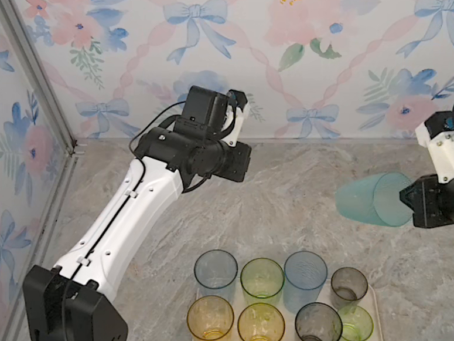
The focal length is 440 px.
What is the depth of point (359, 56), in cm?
108.7
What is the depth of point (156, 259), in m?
1.008
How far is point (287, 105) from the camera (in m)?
1.202
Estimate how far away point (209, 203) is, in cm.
111.3
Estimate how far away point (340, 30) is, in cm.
103.7
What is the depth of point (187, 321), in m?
0.767
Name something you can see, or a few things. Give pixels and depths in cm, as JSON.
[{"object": "tall yellow plastic cup", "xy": [255, 326], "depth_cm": 82.3}]
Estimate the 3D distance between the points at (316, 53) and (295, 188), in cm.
34.2
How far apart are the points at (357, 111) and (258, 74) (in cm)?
30.5
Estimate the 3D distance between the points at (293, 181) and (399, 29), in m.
0.448
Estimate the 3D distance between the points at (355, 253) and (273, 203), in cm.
23.8
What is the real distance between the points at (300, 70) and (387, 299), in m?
0.591
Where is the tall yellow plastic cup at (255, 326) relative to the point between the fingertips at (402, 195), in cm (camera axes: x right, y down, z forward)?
-22.6, 24.9, 15.1
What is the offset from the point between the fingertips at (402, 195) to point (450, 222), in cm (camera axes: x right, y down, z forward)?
3.1, 3.4, -9.3
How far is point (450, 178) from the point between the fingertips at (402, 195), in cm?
10.6
